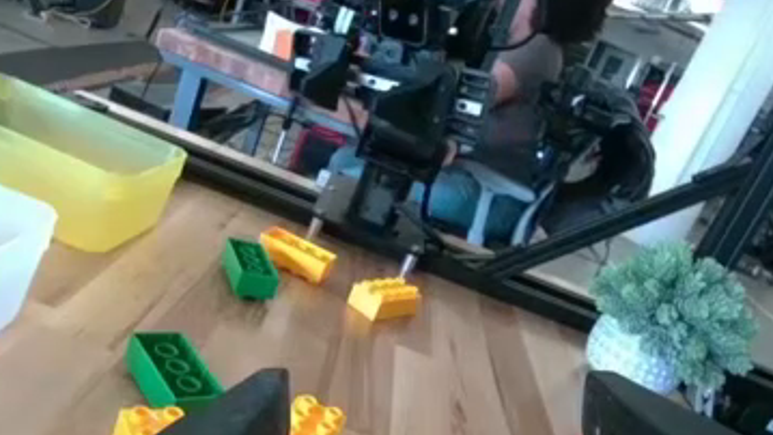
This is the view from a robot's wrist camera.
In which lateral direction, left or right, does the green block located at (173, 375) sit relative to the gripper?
left

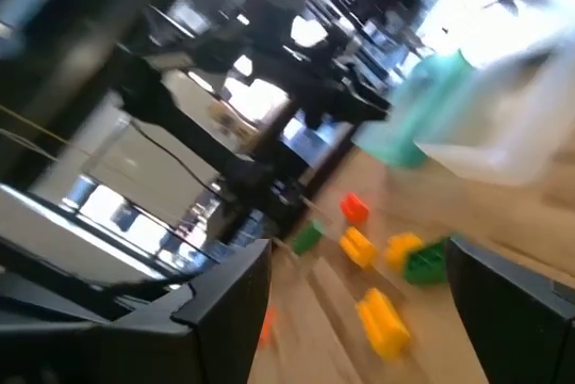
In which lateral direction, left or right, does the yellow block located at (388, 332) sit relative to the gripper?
right

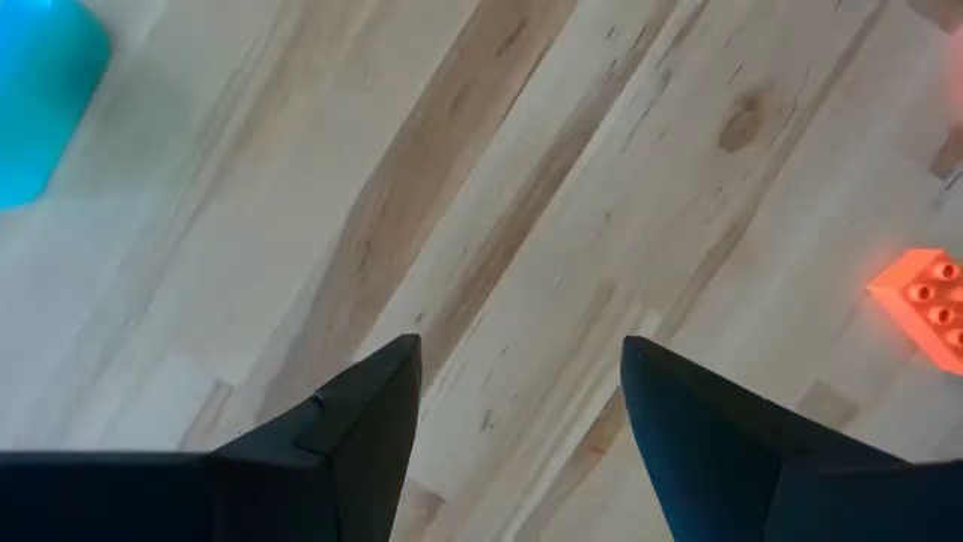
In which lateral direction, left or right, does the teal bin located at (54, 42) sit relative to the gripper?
left

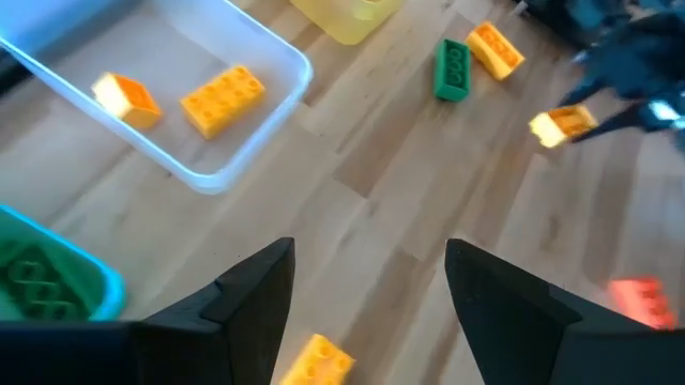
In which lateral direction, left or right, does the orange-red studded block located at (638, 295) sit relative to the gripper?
right

